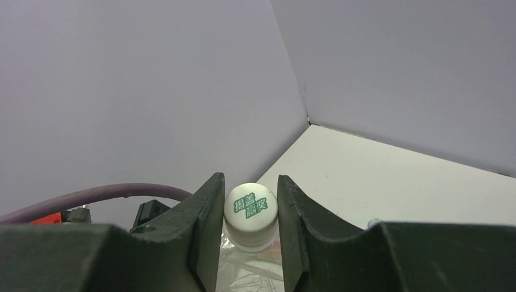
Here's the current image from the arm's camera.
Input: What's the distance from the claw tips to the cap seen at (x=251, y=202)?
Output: About 1.5 centimetres.
